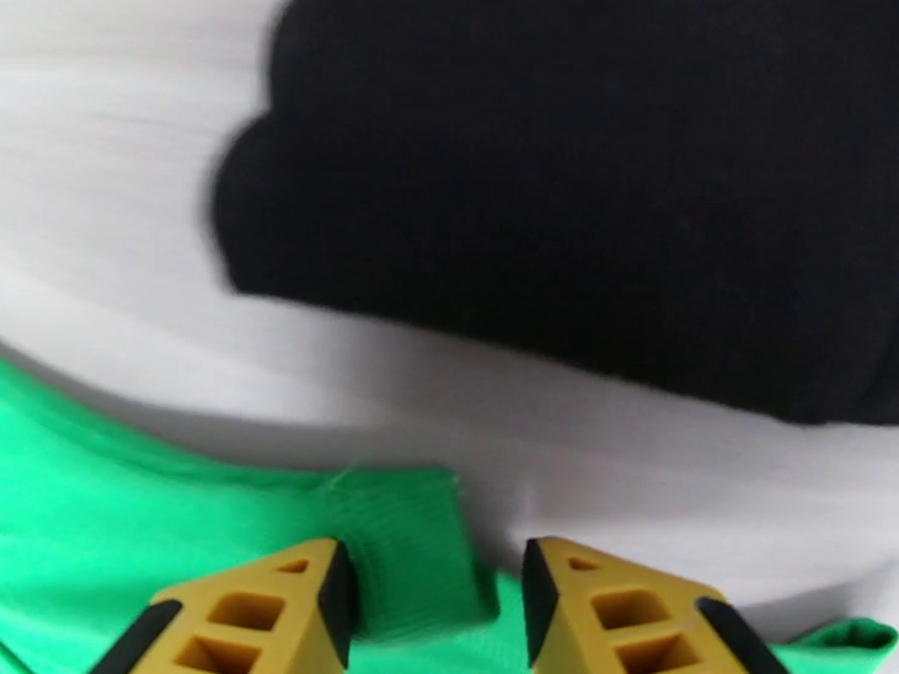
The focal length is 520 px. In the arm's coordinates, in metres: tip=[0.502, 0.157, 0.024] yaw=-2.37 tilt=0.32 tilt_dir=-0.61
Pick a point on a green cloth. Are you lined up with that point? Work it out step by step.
Green cloth: at (83, 514)
Spot straight below the gripper: (455, 563)
Gap right in the image ≈ -0.101 m
Gap up in the image ≈ -0.009 m, after correcting for the viewing angle (in raw pixels, the point is above the landing spot)
Image right, in the arm's axes = (cos(yaw), sin(yaw)) = (cos(-2.37), sin(-2.37)) = (-0.717, -0.697)
Image up, in the arm's axes = (-sin(yaw), cos(yaw)) = (0.697, -0.717)
Move = gap right * image right + gap up * image up = -0.101 * (-0.717, -0.697) + (-0.009) * (0.697, -0.717) = (0.066, 0.077) m
Target = tip + move = (0.502, 0.157) + (0.066, 0.077) = (0.568, 0.234) m
Length of the move = sqrt(0.066^2 + 0.077^2) = 0.101 m
Lined up (within 0.02 m)? 0.101 >= 0.02, so no
